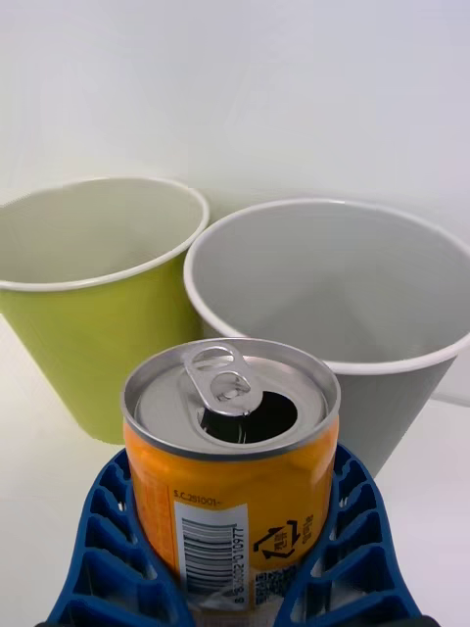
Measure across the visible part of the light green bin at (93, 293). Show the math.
True size ≈ 27.8 cm
Opposite edges: (104, 179), (104, 441)
Size in pixels = 441 - 179 = 262 px
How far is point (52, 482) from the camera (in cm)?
39.1
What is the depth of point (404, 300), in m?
0.345
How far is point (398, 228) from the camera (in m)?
0.327
